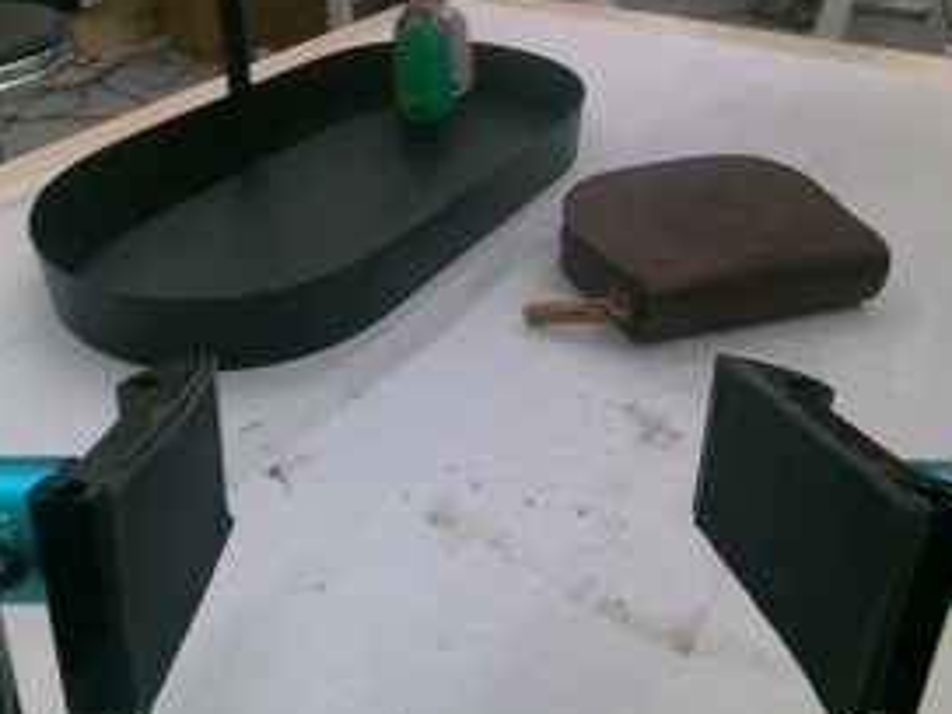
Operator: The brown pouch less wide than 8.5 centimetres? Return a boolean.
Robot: false
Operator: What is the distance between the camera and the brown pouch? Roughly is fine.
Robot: 27 centimetres
